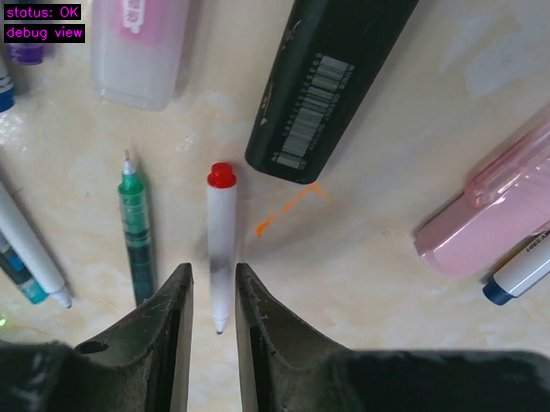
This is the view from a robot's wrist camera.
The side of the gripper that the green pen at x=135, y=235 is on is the left.
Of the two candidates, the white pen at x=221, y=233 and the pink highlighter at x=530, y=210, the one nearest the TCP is the white pen.
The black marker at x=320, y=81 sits 8.1 cm from the gripper's fingertips.
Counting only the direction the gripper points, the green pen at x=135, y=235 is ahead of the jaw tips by 0.7 cm.
